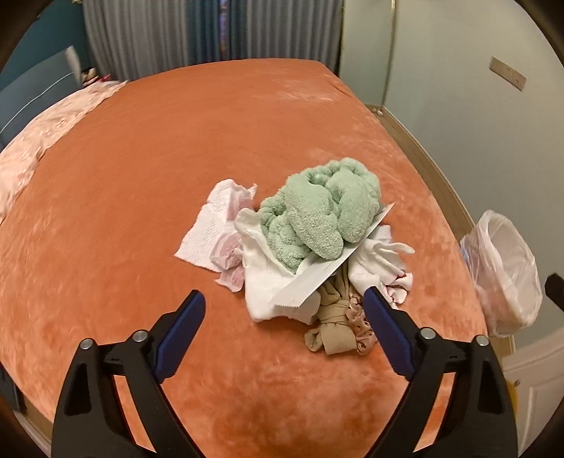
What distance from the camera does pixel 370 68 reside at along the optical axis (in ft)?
4.807

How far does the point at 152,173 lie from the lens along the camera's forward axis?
368 mm

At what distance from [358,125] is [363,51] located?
64.57 inches

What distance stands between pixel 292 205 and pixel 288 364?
0.528 feet

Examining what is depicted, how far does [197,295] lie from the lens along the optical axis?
103 mm

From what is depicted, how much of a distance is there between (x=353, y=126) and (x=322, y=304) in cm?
46.8

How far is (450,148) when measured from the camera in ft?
3.310

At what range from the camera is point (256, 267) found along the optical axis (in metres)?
0.213

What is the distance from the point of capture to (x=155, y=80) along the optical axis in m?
0.894

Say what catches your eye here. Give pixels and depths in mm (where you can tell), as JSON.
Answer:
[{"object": "orange bedspread", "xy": [141, 159], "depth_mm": 401}, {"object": "lined waste bin", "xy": [508, 268]}, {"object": "mint-green fleece cloth", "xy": [321, 208], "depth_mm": 189}, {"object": "knotted beige stocking", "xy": [331, 317], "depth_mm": 191}]

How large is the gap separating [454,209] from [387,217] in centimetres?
113.0

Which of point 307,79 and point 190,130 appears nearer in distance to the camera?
point 190,130

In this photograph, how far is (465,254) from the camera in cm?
30.2

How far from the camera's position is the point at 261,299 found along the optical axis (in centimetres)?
19.7

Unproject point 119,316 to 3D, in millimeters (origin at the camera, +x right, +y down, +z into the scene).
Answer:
(-210, 113, 204)

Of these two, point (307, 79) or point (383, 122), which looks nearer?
point (307, 79)

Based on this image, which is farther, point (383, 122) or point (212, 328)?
point (383, 122)

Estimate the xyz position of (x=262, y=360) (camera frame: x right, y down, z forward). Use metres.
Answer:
(-0.021, 0.137, 0.195)
